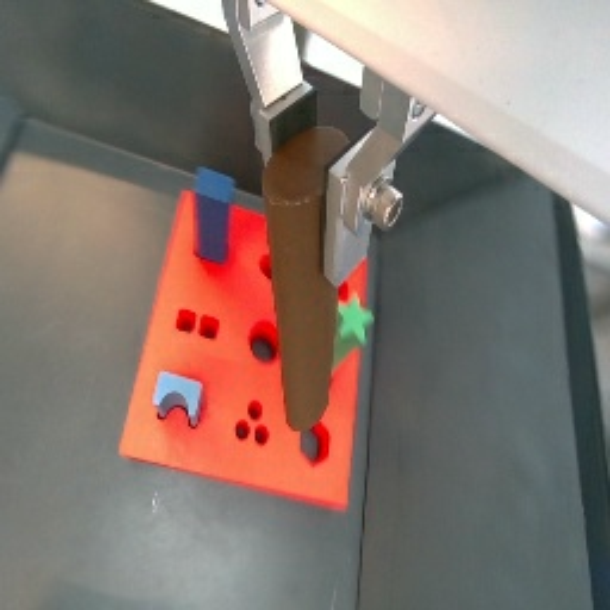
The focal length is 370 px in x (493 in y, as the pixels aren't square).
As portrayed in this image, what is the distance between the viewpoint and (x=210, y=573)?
0.384m

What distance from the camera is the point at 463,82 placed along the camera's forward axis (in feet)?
0.222

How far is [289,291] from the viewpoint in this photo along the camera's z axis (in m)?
0.153

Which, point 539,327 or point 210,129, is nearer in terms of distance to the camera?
point 539,327

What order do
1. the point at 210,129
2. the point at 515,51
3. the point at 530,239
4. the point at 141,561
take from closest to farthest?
the point at 515,51
the point at 141,561
the point at 530,239
the point at 210,129

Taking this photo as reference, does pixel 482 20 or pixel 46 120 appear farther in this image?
pixel 46 120

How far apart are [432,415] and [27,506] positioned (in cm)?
42.6

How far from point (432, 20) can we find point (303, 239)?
0.239 ft

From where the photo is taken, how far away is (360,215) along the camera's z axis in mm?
120

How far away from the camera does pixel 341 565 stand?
414 mm

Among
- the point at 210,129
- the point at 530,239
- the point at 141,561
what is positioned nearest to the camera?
the point at 141,561

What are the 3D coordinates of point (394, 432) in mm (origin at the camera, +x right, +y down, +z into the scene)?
(114, 113, 439)

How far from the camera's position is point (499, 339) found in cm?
39.8

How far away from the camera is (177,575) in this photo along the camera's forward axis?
1.237ft

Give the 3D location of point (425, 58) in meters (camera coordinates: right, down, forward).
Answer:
(0.024, -0.035, 0.070)

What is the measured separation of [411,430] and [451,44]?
0.400m

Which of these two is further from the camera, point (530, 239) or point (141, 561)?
point (530, 239)

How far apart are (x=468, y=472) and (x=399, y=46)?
0.380 m

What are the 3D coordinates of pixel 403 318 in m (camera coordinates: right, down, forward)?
(0.136, 0.013, 0.478)

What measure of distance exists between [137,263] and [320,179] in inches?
15.11

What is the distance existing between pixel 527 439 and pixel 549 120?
0.362 metres

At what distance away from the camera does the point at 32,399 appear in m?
0.390

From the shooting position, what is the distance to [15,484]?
1.204ft
